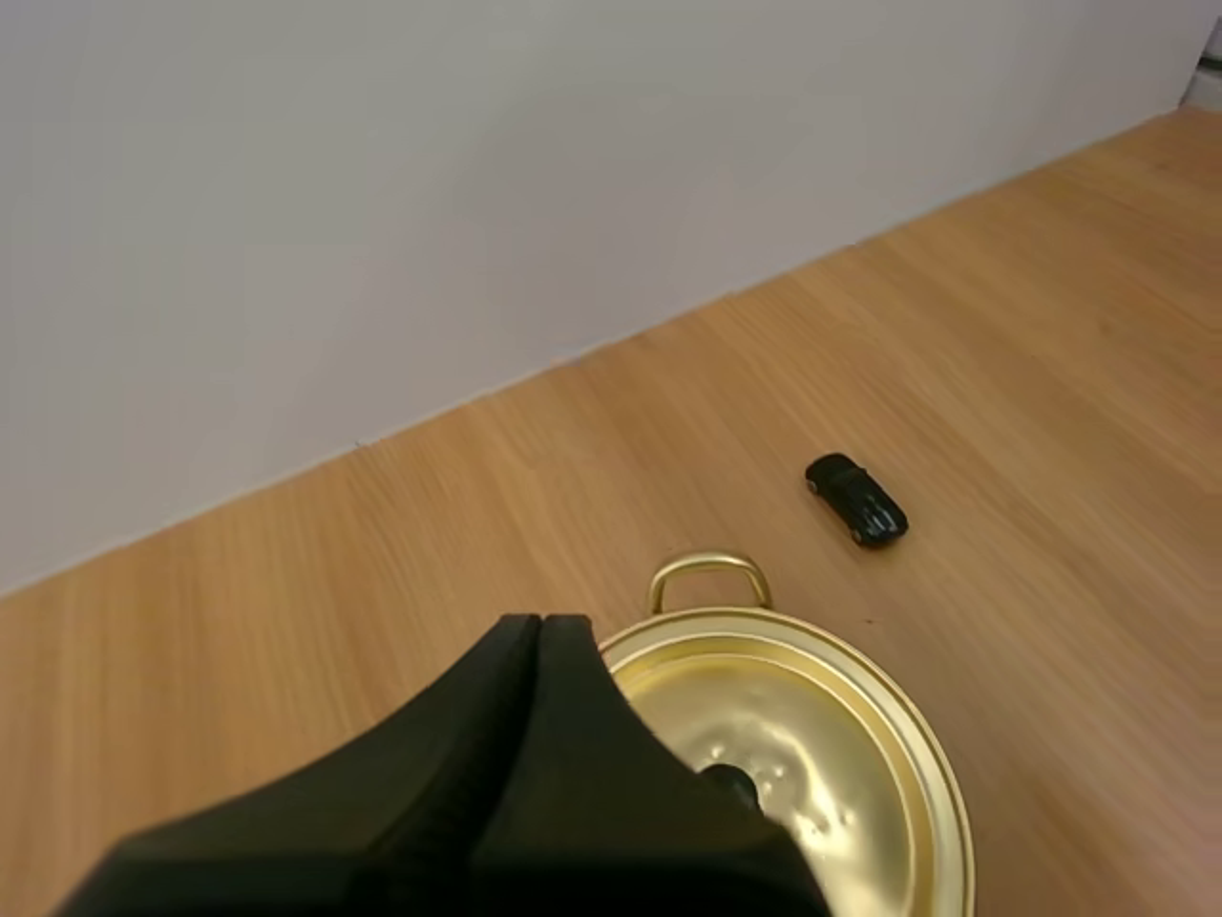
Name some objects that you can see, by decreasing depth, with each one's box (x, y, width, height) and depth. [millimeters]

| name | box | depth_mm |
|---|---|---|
| black toy car | [806, 453, 103, 93] | 403 |
| gold pot lid | [601, 552, 373, 365] | 285 |

